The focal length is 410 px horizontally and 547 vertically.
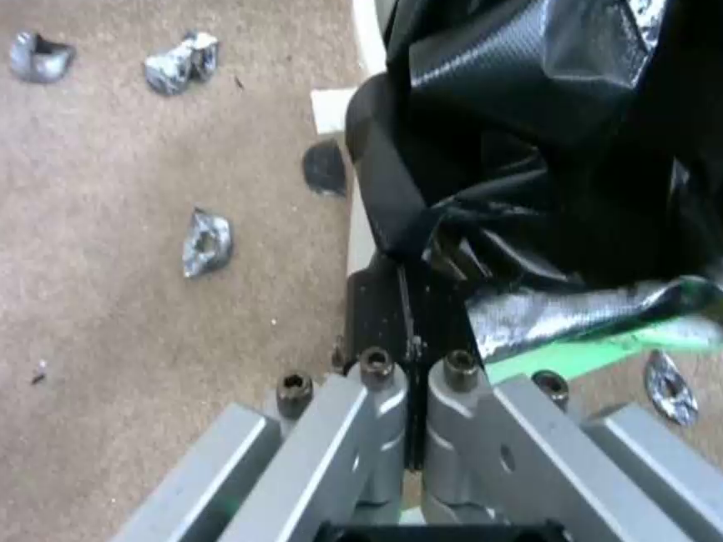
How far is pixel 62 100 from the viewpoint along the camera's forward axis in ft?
1.529

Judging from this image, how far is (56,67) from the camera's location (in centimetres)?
47.4

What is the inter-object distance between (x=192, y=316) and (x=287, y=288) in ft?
0.319

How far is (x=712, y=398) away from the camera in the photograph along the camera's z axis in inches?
18.29

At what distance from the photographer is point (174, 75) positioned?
495 millimetres

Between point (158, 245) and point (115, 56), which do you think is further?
point (115, 56)

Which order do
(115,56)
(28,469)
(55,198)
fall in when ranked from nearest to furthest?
(28,469) → (55,198) → (115,56)

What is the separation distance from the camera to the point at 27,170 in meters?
0.434

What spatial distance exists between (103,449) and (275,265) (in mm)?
203

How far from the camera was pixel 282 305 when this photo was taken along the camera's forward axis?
42.8 centimetres

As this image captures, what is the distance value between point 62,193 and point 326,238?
0.286 metres

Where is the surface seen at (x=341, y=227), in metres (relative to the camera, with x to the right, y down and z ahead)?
(-0.022, -0.038, 0.467)

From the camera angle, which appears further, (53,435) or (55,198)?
(55,198)

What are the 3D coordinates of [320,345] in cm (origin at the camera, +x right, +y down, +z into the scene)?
(-4.2, 5.7, 41.8)

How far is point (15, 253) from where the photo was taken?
410 mm

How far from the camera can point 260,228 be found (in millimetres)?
451

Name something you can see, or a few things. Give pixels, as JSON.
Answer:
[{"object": "bag", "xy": [559, 127]}]

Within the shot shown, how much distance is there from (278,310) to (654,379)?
16.74 inches
